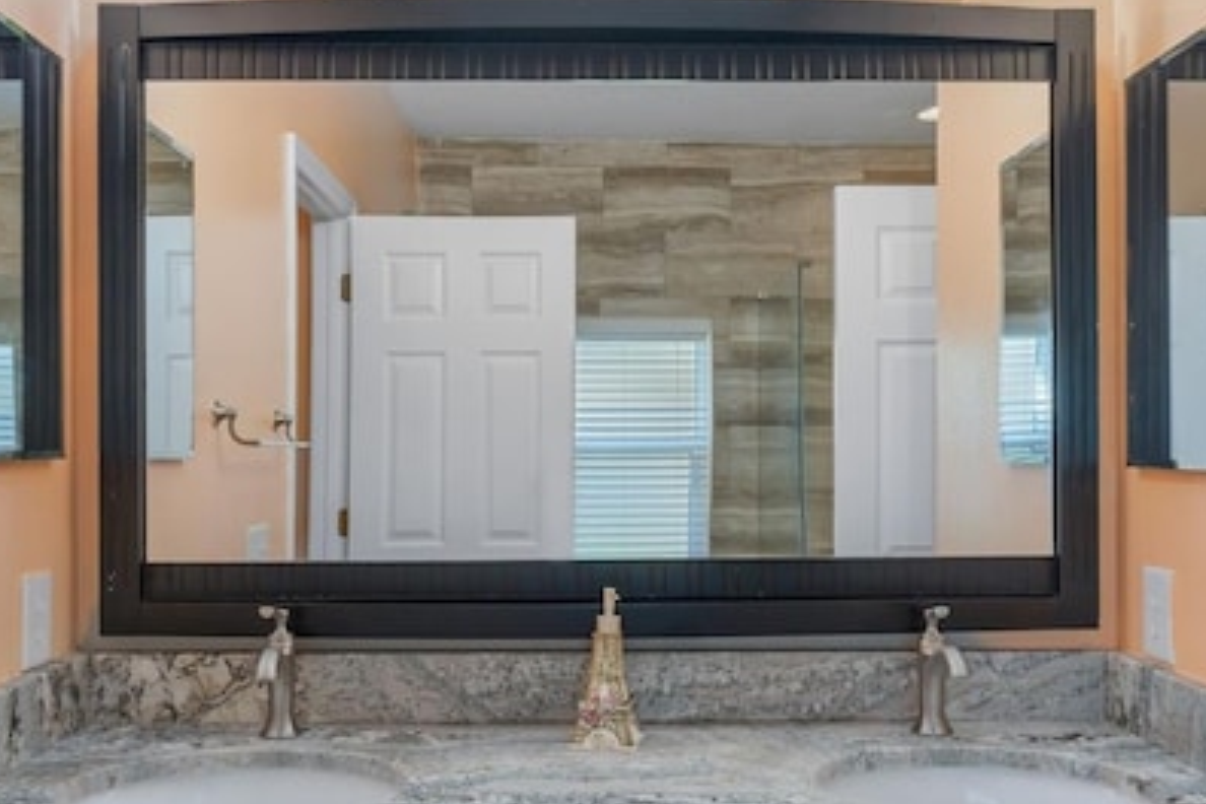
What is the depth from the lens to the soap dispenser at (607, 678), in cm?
163.2
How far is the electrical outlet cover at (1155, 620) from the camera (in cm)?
166.4
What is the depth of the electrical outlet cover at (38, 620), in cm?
163.2
